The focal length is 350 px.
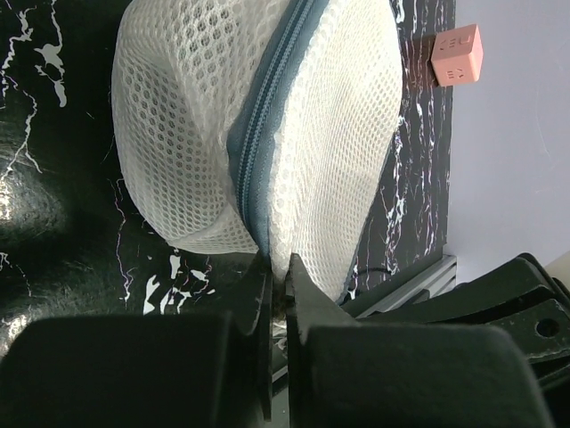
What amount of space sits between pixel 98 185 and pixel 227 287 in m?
0.110

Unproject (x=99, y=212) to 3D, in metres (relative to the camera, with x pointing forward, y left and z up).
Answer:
(0.173, 0.094, 0.002)

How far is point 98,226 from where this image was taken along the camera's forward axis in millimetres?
173

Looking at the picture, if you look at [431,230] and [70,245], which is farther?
[431,230]

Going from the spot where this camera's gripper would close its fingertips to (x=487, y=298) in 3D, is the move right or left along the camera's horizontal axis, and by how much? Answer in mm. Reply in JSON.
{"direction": "right", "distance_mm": 95}

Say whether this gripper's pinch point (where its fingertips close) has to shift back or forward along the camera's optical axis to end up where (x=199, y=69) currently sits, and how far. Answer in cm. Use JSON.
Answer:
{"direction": "back", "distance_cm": 4.1}

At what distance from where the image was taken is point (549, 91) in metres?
0.601

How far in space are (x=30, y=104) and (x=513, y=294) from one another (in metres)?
0.228

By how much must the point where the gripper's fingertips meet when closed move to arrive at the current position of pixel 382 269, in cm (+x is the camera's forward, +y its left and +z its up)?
(30.1, -12.7, -4.9)

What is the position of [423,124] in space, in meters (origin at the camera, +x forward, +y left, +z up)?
(0.530, -0.210, 0.142)

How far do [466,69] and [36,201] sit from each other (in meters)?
0.576

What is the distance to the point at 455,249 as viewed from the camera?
75.1 cm

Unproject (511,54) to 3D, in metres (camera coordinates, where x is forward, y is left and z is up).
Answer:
(0.628, -0.412, 0.297)

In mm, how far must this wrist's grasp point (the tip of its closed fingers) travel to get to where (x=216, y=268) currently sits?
98

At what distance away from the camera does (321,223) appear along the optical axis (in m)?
0.159

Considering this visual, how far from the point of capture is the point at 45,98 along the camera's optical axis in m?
0.152

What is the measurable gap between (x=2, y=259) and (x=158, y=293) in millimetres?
78

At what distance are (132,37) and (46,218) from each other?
92 mm

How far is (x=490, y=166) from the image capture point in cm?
67.3

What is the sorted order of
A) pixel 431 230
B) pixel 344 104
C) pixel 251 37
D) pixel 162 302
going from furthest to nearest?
pixel 431 230, pixel 162 302, pixel 344 104, pixel 251 37

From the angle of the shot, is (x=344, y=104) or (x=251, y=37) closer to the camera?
(x=251, y=37)

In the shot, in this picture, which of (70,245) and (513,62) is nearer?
(70,245)

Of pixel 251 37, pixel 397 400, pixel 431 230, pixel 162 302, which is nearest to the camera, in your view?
pixel 397 400

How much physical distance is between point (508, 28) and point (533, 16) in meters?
0.039

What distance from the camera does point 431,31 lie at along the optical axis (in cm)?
53.1

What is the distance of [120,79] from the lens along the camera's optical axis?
4.93 inches

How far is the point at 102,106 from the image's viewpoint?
0.171m
